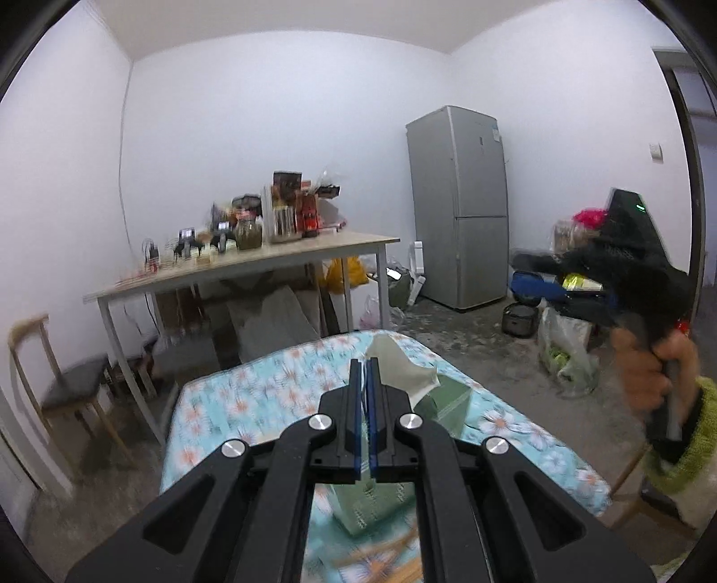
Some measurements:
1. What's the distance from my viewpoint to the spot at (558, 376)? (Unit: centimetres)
It's 99.5 centimetres away.
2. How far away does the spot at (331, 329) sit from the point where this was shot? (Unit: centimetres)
182.0 centimetres from the camera.
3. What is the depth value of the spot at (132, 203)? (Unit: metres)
Roughly 1.583 metres.
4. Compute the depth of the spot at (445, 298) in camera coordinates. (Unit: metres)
2.229 metres or so.
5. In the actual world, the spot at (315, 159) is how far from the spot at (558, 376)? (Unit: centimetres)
Somewhere around 221.4 centimetres.
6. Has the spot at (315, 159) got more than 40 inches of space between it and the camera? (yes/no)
yes
